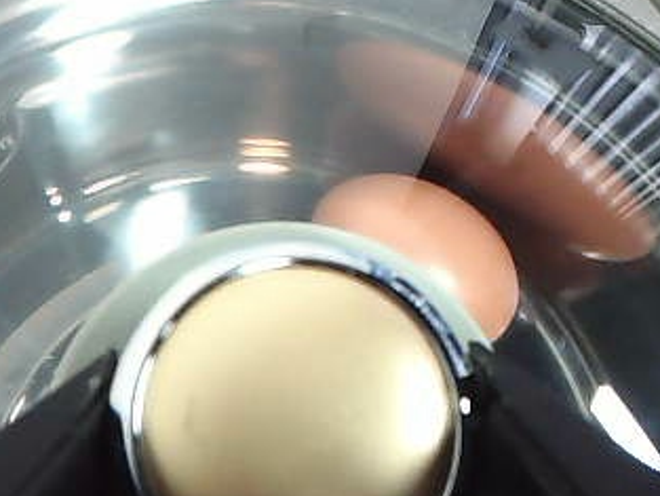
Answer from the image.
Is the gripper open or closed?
It's hard to tell, because only dark parts at the lower edges are in view and it isn't clear how they are positioned.
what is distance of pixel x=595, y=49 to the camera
8 in
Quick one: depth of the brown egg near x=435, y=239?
10 in
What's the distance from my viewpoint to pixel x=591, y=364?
10 in
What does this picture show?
It shows a brown egg in a shiny, curved container, partly behind a round gold-coloured object with a silver rim.
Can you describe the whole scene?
A brown egg rests against the side of a shiny, clear or metallic bowl-like container, with its reflection showing on the curved surface. In front of it is a round, gold-coloured object with a shiny silver rim, with dark parts on either side. Bright highlights and reflections cover much of the container.
